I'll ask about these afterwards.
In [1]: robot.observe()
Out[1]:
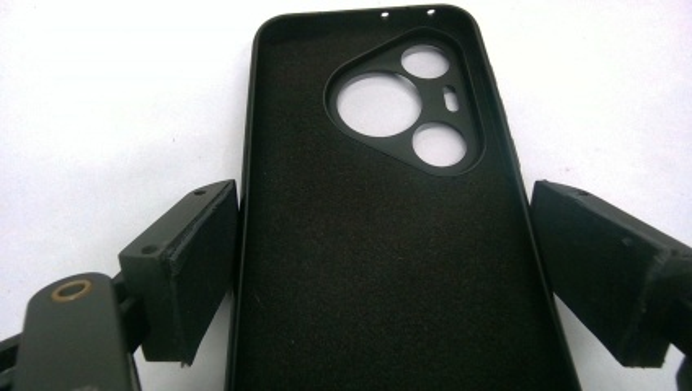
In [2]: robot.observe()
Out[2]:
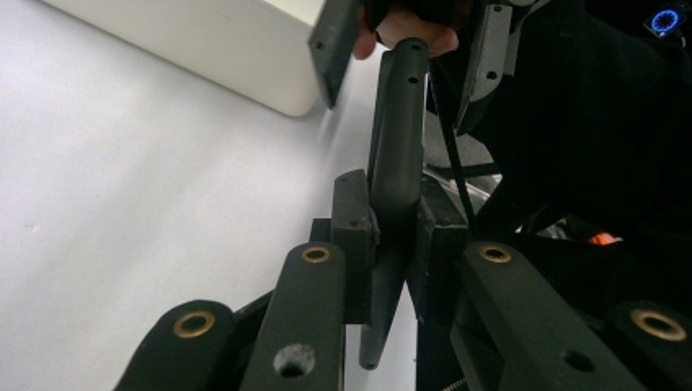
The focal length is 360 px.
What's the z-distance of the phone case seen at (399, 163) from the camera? Roughly 93 mm.
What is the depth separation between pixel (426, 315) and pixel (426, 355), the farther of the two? 173 mm more distance.
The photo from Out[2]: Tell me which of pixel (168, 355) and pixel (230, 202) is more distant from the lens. Pixel (230, 202) is farther.
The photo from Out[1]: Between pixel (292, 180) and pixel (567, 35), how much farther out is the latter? Pixel (567, 35) sits 45 mm further back.
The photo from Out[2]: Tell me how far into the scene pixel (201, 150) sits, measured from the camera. I'd say 267 mm.
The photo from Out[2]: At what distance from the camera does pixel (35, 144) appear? Around 218 mm.
